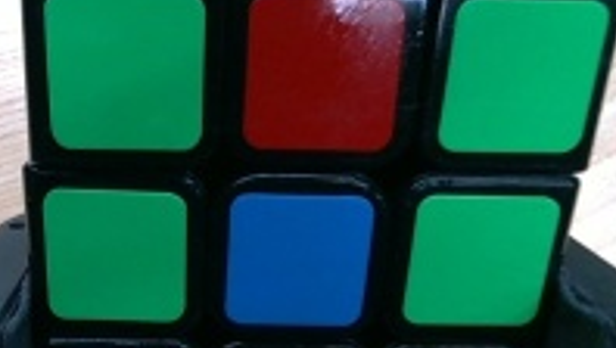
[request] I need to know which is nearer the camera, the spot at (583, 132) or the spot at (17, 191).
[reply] the spot at (583, 132)
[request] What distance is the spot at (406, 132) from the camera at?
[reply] 72 mm
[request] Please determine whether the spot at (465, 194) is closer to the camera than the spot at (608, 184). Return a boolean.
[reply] true
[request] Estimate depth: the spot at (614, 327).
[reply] 72 mm
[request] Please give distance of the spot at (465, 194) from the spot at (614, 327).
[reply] 20 mm
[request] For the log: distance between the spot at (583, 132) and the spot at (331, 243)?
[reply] 28 mm
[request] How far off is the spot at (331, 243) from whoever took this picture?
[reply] 74 mm
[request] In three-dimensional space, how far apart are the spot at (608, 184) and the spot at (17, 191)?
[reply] 126 mm
